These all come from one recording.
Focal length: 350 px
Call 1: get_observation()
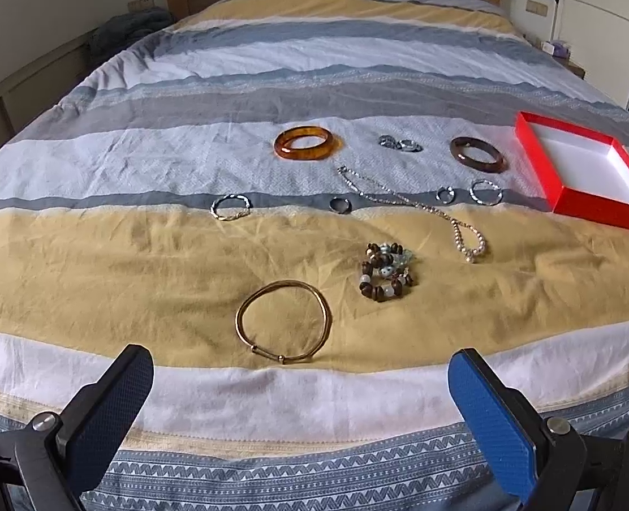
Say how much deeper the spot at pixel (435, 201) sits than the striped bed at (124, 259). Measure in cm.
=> 6.0
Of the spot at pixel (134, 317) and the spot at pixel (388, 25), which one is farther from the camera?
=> spot at pixel (388, 25)
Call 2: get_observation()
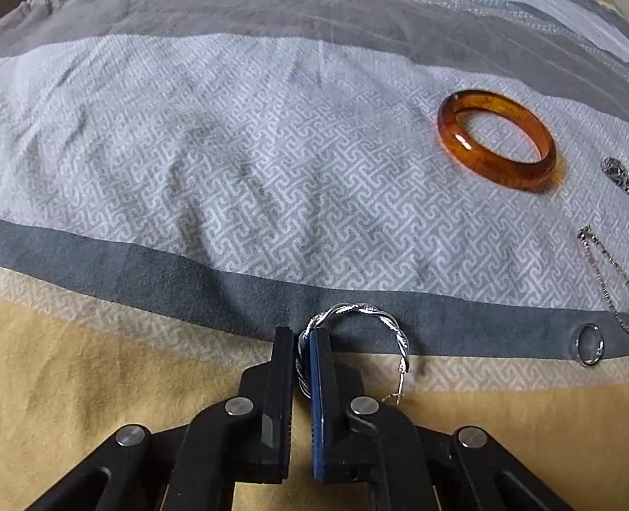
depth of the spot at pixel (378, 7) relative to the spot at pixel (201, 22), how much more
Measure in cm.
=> 4.1
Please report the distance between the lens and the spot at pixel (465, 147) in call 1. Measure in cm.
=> 43.1
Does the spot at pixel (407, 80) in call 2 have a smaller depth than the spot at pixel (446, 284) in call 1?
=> Yes.
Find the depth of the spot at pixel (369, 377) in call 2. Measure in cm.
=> 11.2
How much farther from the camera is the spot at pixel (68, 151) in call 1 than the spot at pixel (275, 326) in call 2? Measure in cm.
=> 32.6
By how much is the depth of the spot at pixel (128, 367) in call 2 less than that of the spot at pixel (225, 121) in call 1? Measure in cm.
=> 39.3
